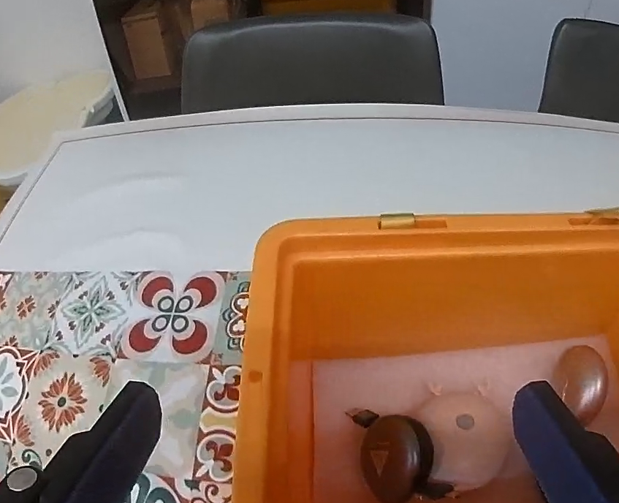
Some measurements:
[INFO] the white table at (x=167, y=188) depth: 52.6 centimeters.
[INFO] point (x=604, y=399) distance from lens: 26.8 centimeters.
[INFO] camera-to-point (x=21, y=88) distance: 146.0 centimeters.
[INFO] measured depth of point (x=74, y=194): 53.9 centimeters.
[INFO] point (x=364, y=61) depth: 59.4 centimeters.
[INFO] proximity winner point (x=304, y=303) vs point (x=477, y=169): Point (x=304, y=303).
